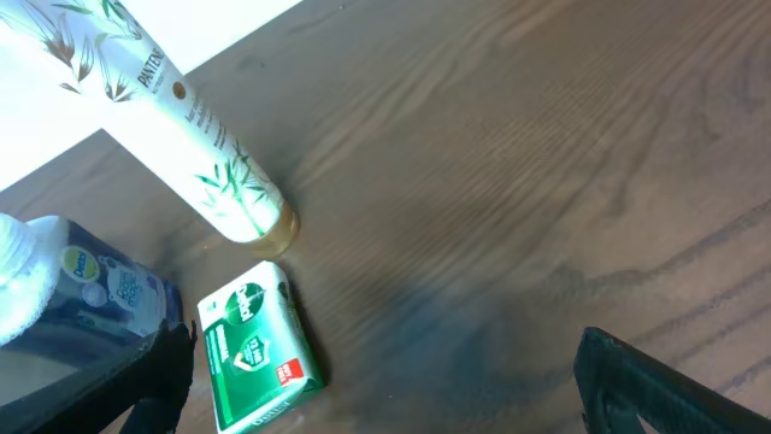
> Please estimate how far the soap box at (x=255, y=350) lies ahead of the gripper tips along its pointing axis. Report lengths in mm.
Roughly 91 mm ahead of the tips.
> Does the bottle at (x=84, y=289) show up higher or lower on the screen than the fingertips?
The bottle at (x=84, y=289) is higher in the image.
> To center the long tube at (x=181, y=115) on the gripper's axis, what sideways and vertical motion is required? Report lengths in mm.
Move the gripper 107 mm to the left and 34 mm up.
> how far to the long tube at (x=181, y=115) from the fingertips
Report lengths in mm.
Something like 177 mm.
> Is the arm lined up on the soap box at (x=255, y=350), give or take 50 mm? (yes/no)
no
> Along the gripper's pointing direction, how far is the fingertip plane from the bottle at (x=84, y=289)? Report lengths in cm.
10.0 cm along the approach axis.
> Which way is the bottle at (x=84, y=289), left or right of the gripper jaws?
It's left for the bottle at (x=84, y=289).
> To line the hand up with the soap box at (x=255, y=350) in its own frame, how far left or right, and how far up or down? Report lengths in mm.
The alignment correction needed for the soap box at (x=255, y=350) in the gripper's frame is 70 mm to the left and 85 mm down.
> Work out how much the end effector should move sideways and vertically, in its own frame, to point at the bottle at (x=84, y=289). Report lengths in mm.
To line the gripper up with the bottle at (x=84, y=289) in its own frame, it should move 161 mm to the left and 52 mm down.
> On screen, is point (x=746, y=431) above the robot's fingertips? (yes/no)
No.
